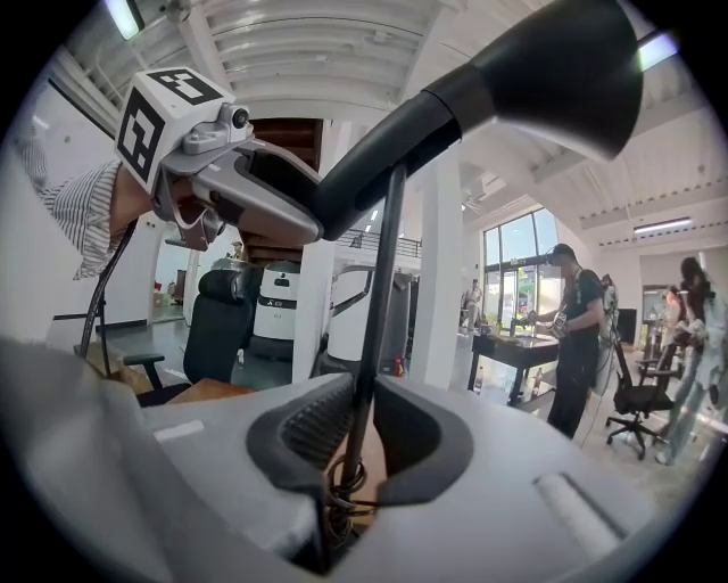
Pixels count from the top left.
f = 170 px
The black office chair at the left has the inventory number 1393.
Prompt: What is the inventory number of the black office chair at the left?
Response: 1393

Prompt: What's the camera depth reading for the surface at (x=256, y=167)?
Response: 0.12 m.

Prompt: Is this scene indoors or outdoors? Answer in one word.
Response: Indoors

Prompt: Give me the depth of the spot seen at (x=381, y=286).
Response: 0.11 m.

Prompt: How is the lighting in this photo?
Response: Bright, with daylight and ceiling lights

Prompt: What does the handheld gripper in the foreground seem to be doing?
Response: Gripping a thin black cord or rod

